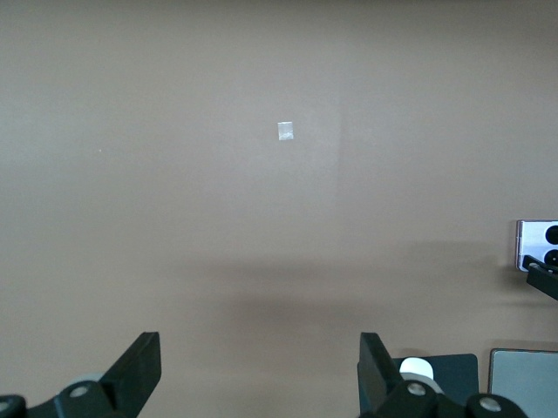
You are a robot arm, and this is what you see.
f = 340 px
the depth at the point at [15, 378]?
24.8 in

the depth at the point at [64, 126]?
23.2 in

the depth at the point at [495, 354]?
22.3 in

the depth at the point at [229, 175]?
22.8 in

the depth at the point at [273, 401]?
23.8 in

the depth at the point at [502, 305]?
22.4 in

